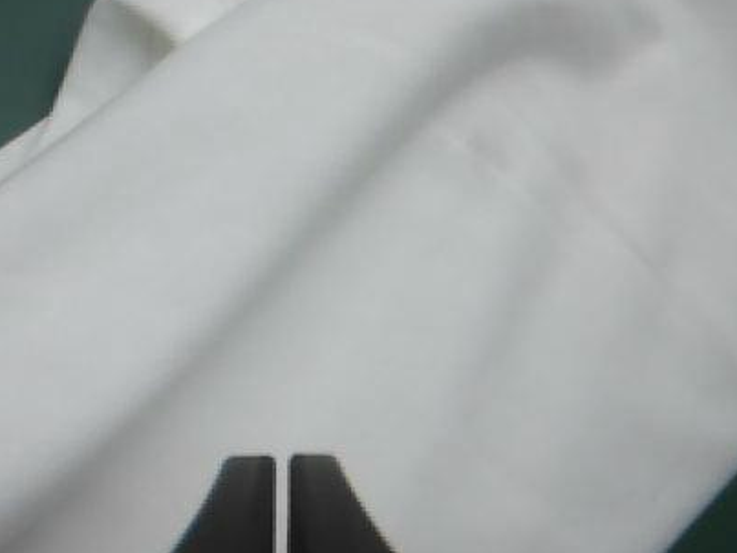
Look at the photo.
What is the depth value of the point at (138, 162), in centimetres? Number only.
19.0

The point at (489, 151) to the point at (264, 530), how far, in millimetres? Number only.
161

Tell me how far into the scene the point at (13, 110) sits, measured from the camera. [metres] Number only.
0.183

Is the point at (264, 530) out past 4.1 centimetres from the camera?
yes

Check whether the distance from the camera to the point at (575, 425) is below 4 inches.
no

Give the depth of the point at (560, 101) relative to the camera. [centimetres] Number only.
25.2

